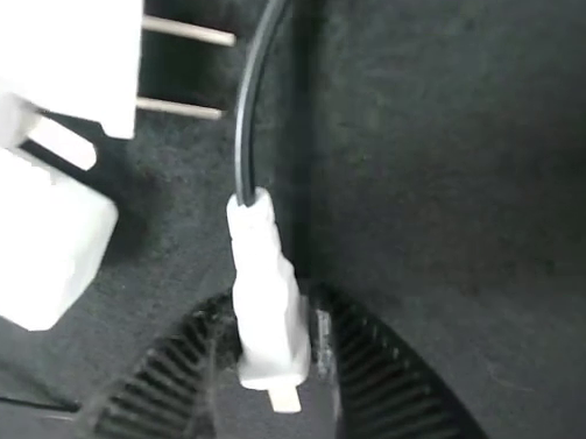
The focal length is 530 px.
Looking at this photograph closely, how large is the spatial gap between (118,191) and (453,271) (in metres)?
0.074

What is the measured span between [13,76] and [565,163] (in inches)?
3.72

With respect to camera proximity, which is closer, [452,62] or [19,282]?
[452,62]

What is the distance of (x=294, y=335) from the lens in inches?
4.54

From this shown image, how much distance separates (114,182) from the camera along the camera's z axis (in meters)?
0.112

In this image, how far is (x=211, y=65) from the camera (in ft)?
0.306

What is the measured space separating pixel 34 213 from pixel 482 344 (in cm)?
10.2

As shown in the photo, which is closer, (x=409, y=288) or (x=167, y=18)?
(x=167, y=18)

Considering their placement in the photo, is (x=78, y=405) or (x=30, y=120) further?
(x=78, y=405)

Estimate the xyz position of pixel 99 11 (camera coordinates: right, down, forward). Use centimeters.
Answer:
(-2.9, -3.1, 8.1)

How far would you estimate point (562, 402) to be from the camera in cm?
13.5

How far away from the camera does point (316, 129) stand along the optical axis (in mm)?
98

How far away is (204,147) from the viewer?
4.08 inches

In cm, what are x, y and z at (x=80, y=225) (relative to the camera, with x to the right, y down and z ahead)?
(-4.1, 0.1, 10.4)

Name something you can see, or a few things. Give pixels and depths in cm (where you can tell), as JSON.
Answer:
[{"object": "white plug", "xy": [267, 299], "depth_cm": 10.7}, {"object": "socket block", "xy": [26, 242], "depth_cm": 10.2}, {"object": "black cord", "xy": [259, 66]}]

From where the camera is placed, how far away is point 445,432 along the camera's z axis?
0.084m

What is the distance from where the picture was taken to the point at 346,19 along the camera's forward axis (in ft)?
0.279
